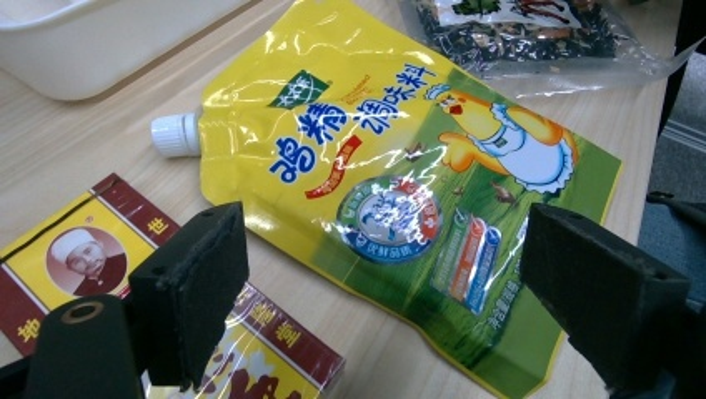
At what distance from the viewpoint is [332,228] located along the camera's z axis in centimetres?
14.9

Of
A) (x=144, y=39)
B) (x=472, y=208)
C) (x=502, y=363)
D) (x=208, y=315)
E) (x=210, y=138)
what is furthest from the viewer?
(x=144, y=39)

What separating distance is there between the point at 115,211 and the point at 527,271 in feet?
0.475

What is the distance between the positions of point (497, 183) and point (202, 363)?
132 millimetres

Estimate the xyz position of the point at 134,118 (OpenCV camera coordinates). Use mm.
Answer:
(-120, -44, 197)

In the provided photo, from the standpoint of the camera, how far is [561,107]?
221mm

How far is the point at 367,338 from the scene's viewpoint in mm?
141

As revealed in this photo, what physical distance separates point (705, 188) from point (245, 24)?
4.199ft

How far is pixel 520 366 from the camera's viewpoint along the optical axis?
127 millimetres

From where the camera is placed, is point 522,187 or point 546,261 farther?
point 522,187

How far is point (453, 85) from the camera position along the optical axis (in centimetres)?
19.3

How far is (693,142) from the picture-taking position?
1.080 m

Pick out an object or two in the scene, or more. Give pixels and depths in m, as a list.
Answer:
- yellow spouted pouch (400, 182): 0.158 m
- small red-and-yellow box (92, 275): 0.124 m
- white plastic bin (92, 39): 0.176 m

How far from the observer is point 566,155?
171mm

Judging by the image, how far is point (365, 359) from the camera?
0.137 meters

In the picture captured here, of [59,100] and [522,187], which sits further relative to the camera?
[59,100]

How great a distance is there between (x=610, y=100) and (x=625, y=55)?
0.179 feet

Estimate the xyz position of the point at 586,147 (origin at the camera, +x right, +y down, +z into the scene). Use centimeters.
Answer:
(11.6, -2.6, 17.9)
